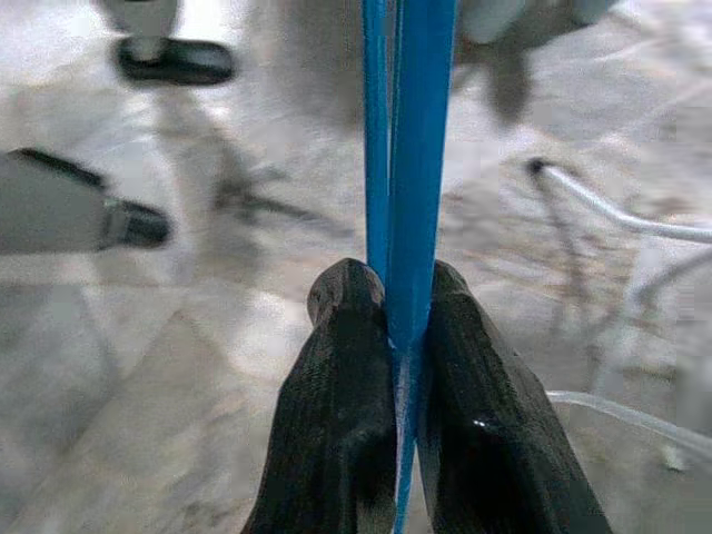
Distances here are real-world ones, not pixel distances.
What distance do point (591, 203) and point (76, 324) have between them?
0.954 meters

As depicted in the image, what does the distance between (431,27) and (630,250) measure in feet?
3.579

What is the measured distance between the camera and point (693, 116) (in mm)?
1001

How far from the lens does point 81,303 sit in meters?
0.750

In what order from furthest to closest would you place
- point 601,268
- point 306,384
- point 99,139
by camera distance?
1. point 601,268
2. point 99,139
3. point 306,384

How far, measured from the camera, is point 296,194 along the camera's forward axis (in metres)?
0.802

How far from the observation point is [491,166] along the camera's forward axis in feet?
2.912

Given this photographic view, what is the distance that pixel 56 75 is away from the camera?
0.718 meters

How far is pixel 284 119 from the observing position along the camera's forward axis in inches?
31.22

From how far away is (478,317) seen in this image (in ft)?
0.230

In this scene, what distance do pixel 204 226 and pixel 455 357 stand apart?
762mm

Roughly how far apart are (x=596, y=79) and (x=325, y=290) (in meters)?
1.074

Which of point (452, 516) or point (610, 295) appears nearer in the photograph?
point (452, 516)

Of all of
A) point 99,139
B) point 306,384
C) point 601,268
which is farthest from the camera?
point 601,268

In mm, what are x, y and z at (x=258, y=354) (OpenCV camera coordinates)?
(-172, 168, 811)

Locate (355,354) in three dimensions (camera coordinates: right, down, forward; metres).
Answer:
(0.000, 0.013, 0.064)

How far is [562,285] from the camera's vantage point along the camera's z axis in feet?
3.088

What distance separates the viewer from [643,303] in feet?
3.252

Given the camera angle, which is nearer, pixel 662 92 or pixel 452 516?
pixel 452 516

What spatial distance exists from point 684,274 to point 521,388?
119.8 cm

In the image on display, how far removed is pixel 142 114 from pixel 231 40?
19.6 cm

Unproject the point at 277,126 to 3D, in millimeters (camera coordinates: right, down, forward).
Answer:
(-134, -236, 790)

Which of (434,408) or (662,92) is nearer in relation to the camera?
(434,408)
